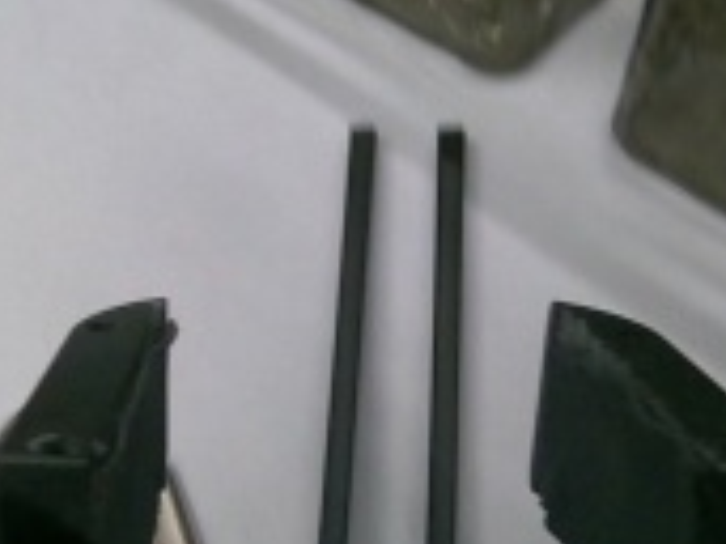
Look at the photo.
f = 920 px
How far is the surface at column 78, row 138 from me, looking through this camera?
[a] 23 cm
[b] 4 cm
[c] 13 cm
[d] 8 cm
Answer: a
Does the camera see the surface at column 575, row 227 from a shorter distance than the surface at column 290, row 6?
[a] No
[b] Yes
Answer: b
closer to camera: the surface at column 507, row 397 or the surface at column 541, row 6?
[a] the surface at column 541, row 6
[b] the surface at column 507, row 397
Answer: b
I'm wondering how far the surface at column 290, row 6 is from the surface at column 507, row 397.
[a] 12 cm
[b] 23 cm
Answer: a
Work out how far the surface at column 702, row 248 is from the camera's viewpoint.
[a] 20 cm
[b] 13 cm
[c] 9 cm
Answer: a
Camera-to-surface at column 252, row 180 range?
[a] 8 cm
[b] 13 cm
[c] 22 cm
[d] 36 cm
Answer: c
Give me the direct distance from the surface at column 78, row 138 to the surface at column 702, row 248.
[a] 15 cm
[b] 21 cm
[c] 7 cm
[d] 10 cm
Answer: a
